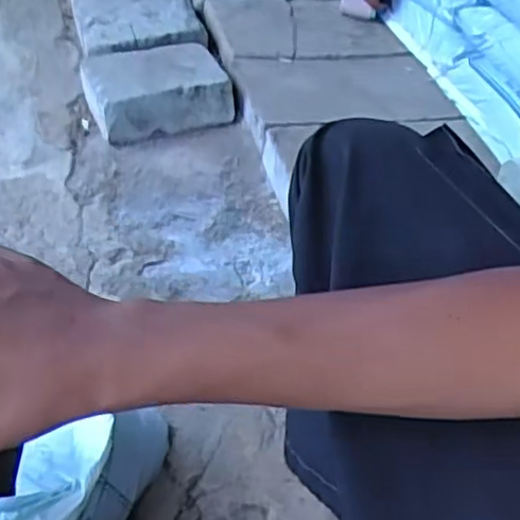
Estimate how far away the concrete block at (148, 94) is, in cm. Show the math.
Edges: (87, 104), (229, 78)
Physical size ≈ 21.2 cm
Size in pixels = √((229 - 87)² + (104 - 78)²) = 144 px
Focal length ≈ 720 px
Distance from the camera = focal length · physical size / size in pixels = 720 · 21.2 / 144 = 106.0 cm
